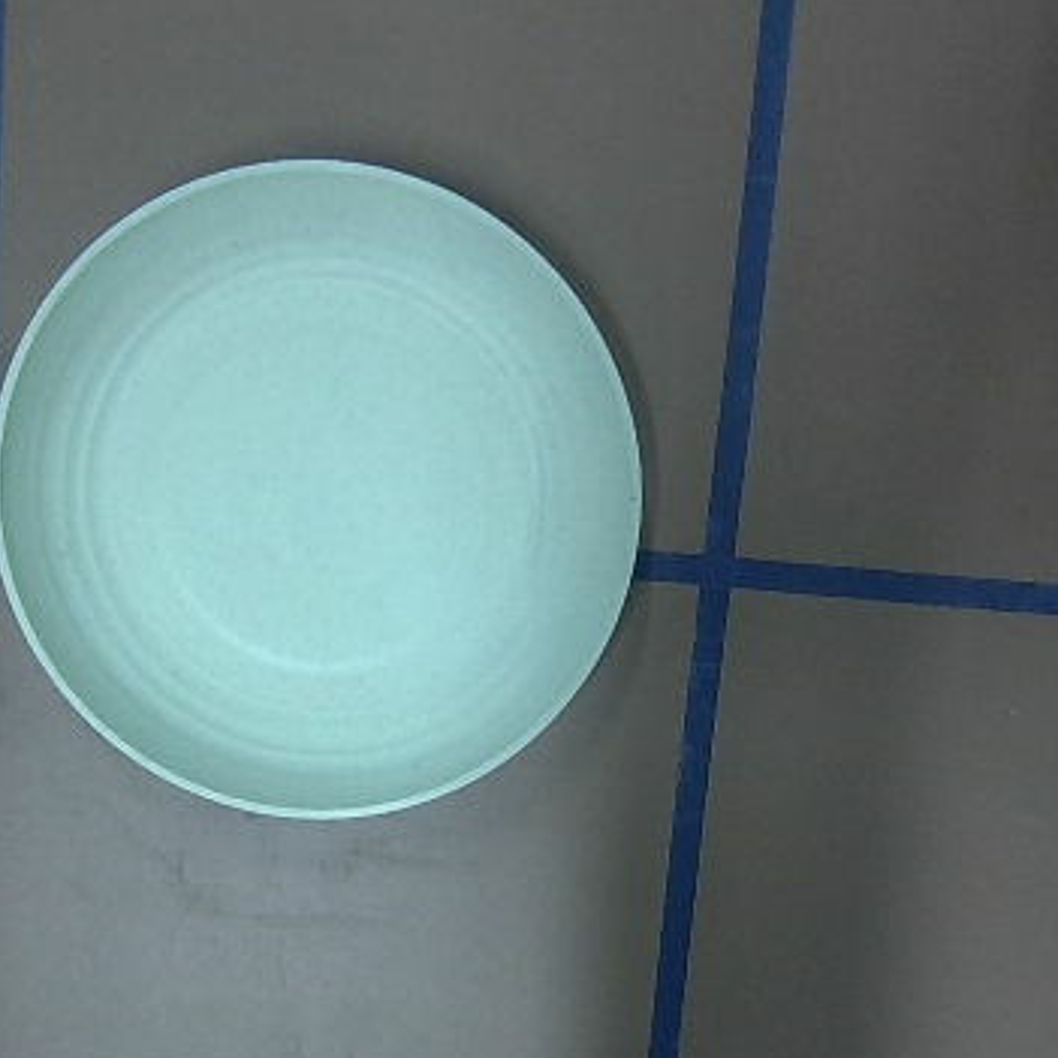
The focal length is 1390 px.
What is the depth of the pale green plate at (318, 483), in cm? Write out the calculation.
True size ~ 20.1 cm
Edges: (316, 161), (316, 818)
Size in the image = 818 - 161 = 657 px
Distance = focal length * true size / size in the image = 1390 * 20.1 / 657 = 42.5 cm
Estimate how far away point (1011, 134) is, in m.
0.43
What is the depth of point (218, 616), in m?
0.46
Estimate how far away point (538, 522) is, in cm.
44.8
